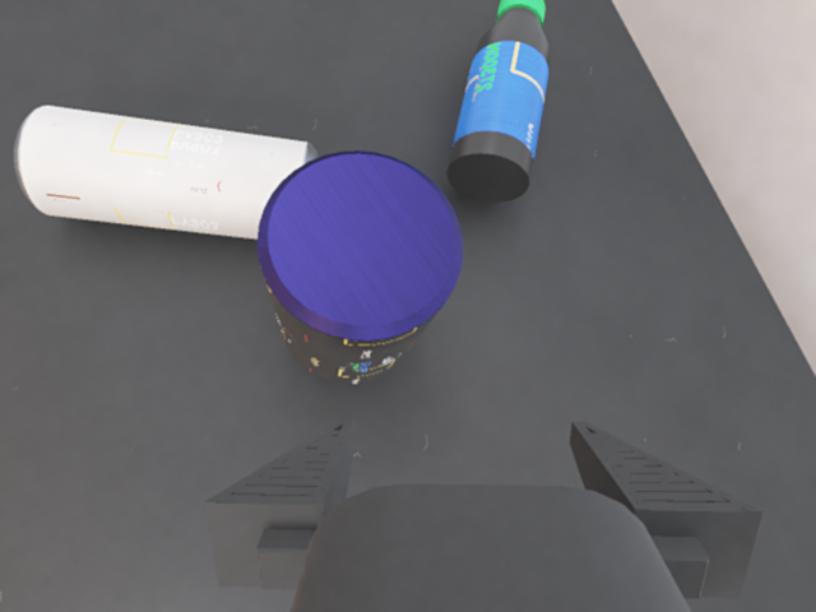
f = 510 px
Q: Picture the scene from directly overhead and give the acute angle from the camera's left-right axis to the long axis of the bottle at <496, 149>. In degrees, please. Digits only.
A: 77
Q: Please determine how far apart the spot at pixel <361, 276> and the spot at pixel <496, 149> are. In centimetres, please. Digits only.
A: 14
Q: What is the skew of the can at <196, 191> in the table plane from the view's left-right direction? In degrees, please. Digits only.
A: 3
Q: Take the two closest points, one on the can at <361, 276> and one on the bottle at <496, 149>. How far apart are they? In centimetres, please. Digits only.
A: 6
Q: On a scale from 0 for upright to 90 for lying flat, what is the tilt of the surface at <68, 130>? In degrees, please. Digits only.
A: 84
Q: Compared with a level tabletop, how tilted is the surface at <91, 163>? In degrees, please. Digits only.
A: 26
